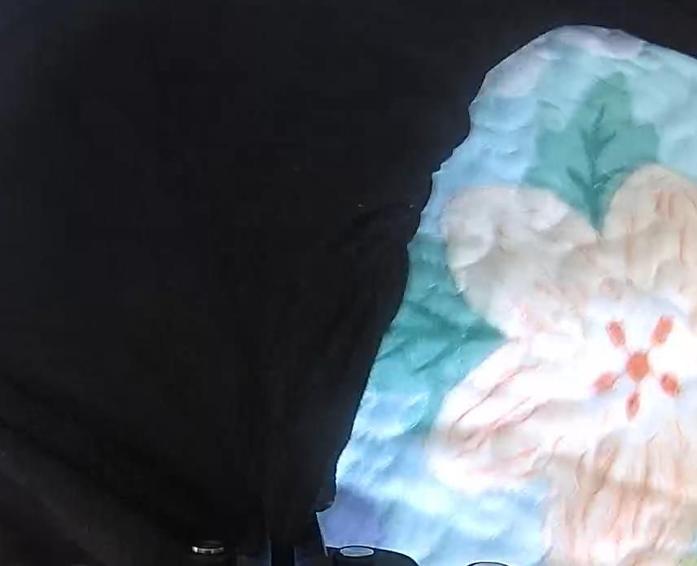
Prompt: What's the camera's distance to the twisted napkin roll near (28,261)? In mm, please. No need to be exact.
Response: No twisted napkin roll in view

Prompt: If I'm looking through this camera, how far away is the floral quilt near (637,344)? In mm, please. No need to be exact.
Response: 198

